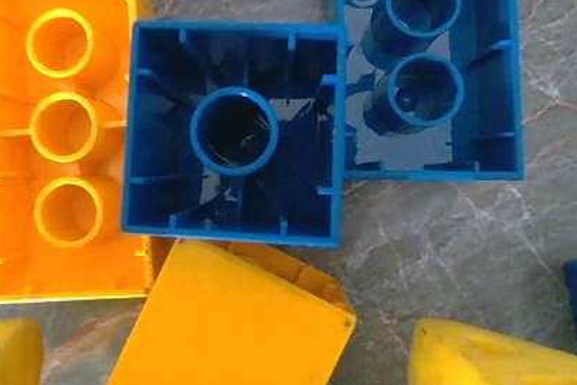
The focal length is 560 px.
Suppose the picture is reflected across a vertical line. Would the long yellow-orange brick at (61, 128) then sit to the right or left of the square blue brick at (233, 132)? right
Mirror this picture across its vertical midline: is the long yellow-orange brick at (61, 128) now right or left of centre? right
